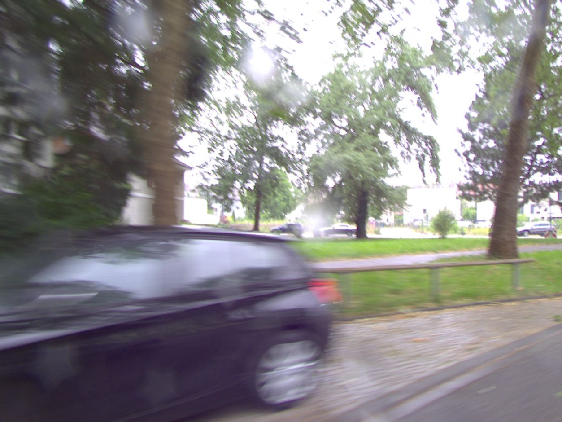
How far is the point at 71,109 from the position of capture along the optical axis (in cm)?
1272

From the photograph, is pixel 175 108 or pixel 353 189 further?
pixel 353 189

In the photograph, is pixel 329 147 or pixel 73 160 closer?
pixel 73 160

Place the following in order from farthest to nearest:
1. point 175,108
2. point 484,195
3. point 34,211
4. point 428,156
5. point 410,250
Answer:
point 428,156 > point 484,195 > point 410,250 > point 34,211 > point 175,108

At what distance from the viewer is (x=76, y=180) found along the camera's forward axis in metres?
12.2

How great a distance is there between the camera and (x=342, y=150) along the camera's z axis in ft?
98.5

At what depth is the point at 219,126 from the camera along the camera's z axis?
47176 millimetres

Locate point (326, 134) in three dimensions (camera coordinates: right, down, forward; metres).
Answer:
(3.28, -5.29, 31.99)

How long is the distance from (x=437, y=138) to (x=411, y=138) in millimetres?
3291

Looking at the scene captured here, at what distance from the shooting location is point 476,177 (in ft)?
86.8

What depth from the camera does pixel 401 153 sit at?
113 ft

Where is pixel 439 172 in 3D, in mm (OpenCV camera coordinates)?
(14012, -3283, 38697)

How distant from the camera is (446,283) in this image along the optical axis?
8.92 metres

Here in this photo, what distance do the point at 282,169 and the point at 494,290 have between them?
35542 mm

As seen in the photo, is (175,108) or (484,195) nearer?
(175,108)

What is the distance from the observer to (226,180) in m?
38.4

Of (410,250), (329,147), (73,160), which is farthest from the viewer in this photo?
(329,147)

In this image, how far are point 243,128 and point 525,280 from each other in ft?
104

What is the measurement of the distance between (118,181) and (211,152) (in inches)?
500

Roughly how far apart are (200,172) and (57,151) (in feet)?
88.9

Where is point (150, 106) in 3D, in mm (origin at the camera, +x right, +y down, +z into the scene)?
(-1784, -1382, 6221)

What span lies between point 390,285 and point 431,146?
1331 inches

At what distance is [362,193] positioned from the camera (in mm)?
35471
